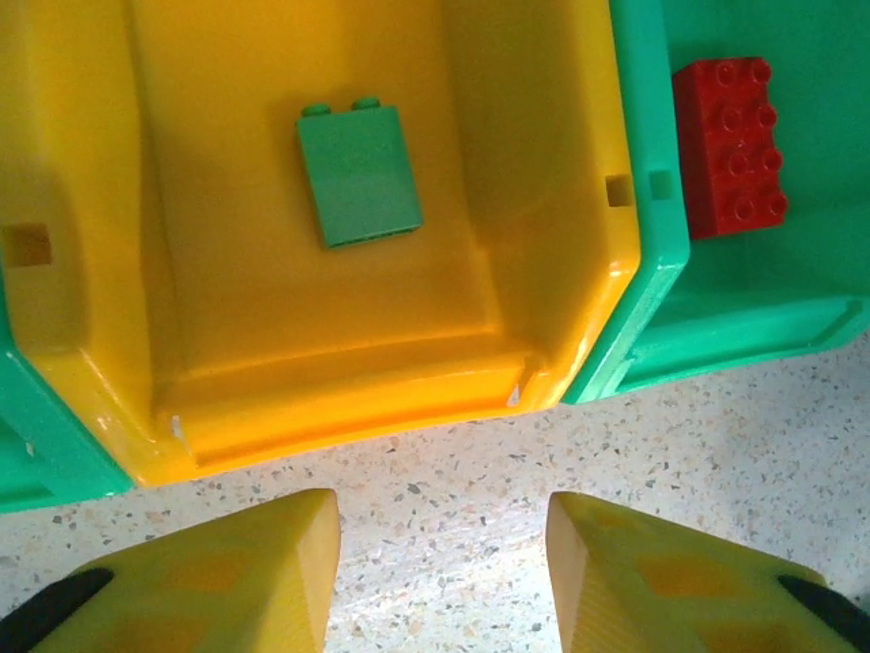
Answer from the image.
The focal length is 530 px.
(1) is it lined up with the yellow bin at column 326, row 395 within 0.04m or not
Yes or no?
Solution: Yes
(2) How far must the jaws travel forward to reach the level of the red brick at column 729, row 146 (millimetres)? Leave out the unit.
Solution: 136
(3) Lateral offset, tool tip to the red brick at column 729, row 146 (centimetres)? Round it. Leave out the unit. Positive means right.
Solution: 10
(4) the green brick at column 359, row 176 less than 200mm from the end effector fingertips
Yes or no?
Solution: Yes
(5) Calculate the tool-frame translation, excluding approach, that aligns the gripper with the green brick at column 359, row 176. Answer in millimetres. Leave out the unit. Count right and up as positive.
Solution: -26, 40
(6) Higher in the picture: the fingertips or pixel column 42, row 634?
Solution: The fingertips
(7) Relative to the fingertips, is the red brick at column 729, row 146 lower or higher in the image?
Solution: Higher
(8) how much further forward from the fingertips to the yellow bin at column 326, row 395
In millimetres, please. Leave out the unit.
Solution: 44
